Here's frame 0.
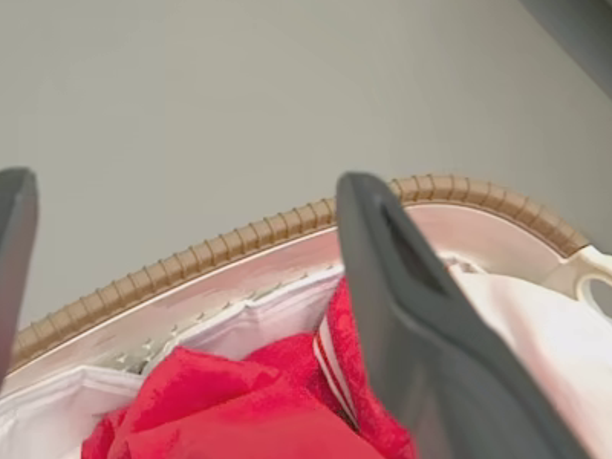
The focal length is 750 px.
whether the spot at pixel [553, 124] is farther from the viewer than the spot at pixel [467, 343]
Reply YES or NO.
YES
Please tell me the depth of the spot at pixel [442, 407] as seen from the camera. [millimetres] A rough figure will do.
The depth is 83mm.
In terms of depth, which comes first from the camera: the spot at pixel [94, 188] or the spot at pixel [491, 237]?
Looks like the spot at pixel [491, 237].
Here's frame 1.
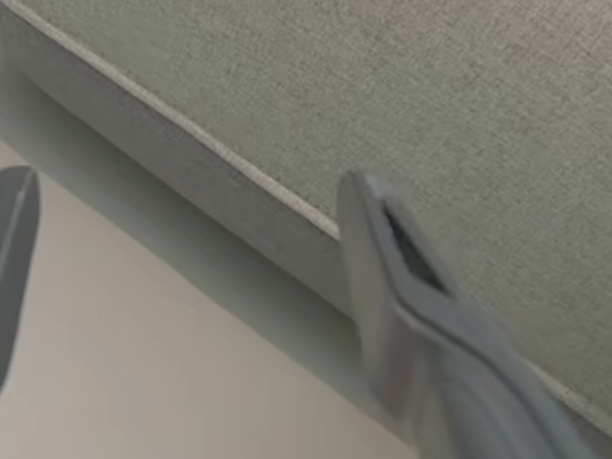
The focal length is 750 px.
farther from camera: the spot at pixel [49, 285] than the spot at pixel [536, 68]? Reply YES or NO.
YES
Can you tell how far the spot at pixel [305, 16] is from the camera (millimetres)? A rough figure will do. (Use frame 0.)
Looks like 551mm.
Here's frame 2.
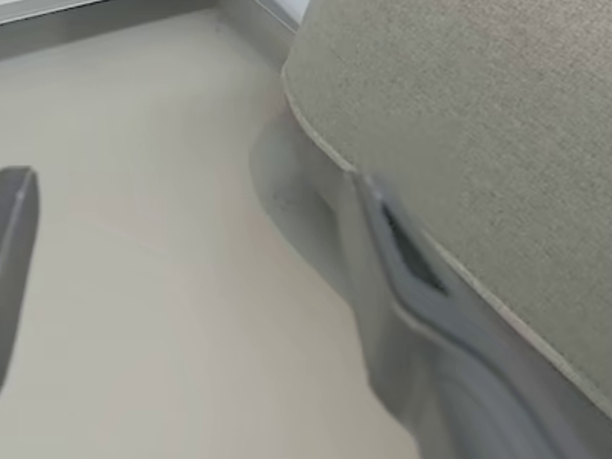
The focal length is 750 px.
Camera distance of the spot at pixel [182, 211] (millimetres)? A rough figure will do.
It's about 618mm away.
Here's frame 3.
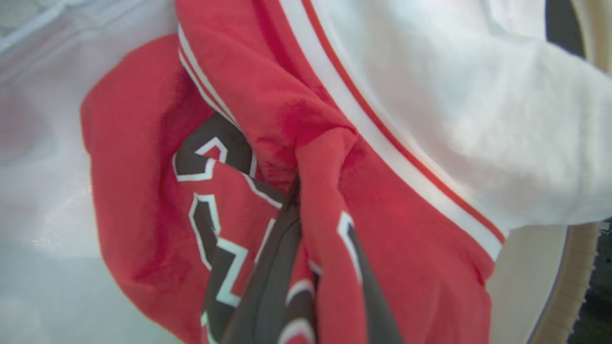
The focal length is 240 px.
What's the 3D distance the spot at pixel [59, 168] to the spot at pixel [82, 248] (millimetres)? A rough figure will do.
That's roughly 44mm.
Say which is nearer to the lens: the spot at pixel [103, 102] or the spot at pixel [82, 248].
The spot at pixel [103, 102].
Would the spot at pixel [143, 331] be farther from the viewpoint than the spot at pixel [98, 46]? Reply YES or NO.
YES
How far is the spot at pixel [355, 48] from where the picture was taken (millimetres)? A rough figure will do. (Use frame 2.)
495mm or so.
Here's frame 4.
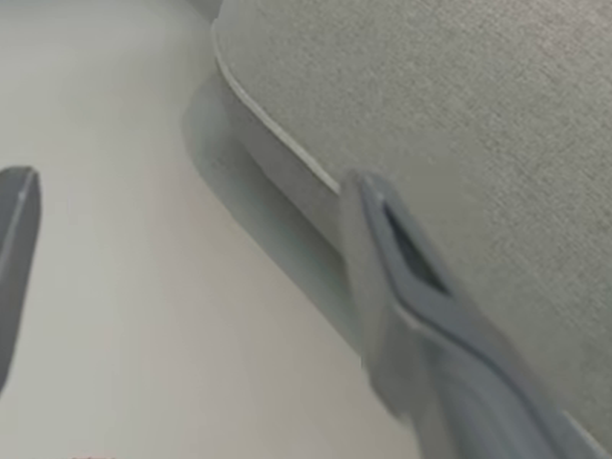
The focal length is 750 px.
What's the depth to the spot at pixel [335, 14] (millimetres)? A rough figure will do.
It's roughly 457mm from the lens.
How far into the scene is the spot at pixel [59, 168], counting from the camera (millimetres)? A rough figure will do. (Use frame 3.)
Around 99mm.
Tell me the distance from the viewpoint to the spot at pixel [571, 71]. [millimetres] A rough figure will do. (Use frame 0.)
About 581mm from the camera.
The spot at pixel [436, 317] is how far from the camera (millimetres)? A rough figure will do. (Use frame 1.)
The depth is 87mm.
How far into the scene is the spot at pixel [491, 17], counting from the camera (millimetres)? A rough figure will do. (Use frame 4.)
Around 405mm.
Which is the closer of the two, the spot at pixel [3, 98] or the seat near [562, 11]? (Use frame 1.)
The seat near [562, 11].
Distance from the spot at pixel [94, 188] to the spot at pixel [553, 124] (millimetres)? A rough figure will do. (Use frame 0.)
They're about 321mm apart.
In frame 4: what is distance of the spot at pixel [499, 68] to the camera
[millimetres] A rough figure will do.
It's 410mm away.
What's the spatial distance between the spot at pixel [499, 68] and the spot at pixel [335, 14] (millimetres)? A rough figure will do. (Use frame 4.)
roughly 105mm
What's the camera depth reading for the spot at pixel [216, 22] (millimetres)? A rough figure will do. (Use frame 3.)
About 87mm.
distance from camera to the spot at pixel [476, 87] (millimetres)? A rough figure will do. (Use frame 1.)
Roughly 332mm.
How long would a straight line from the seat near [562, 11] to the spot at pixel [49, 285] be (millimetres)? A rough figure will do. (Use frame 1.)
The distance is about 305mm.
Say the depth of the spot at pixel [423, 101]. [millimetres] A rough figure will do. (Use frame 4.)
442mm from the camera.
